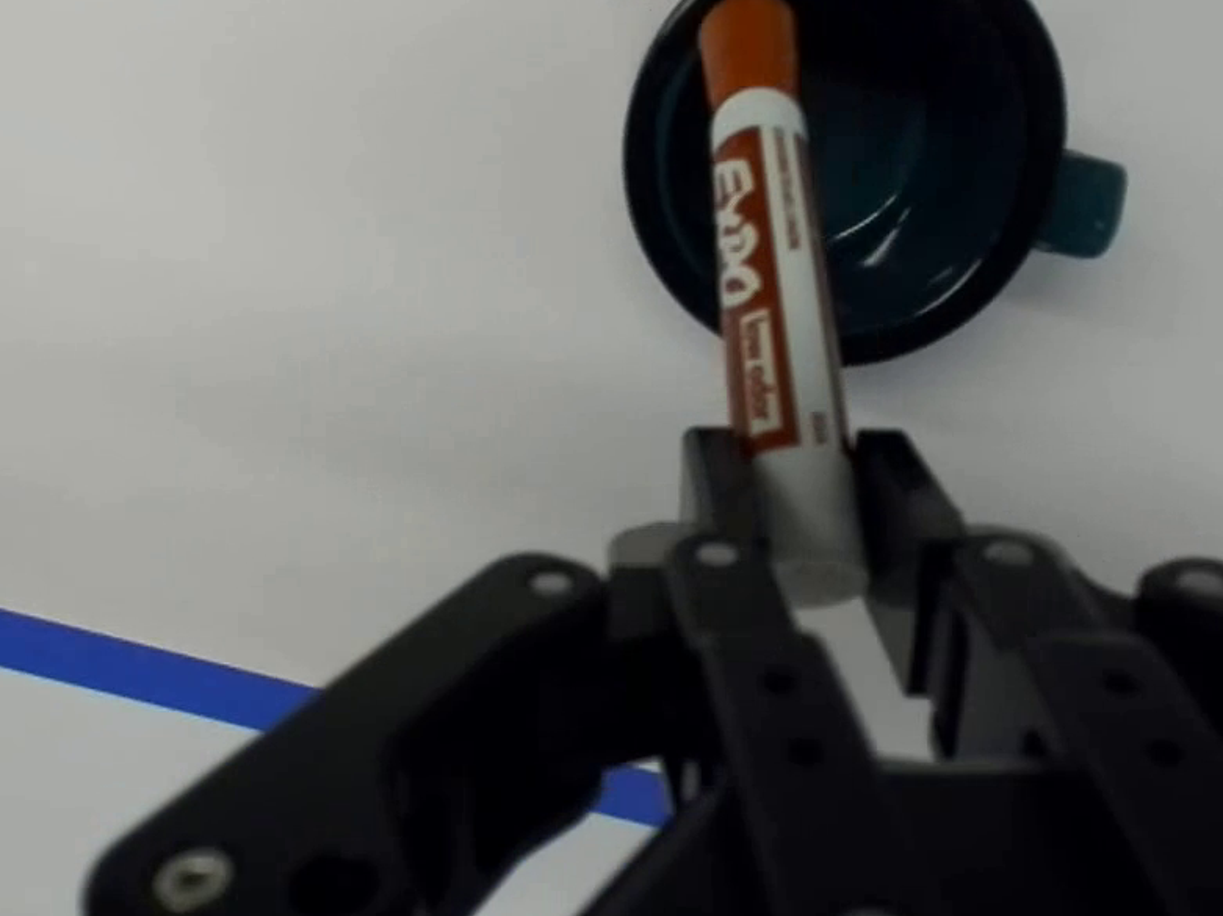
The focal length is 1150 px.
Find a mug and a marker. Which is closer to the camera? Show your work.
Mug: pixel (956, 188), depth ~ 30.8 cm
Marker: pixel (782, 345), depth ~ 18.6 cm
Depths: 18.6 < 30.8
Closer to the camera: marker
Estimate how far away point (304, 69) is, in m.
0.347
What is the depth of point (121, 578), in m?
0.401
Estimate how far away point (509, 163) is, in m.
0.355
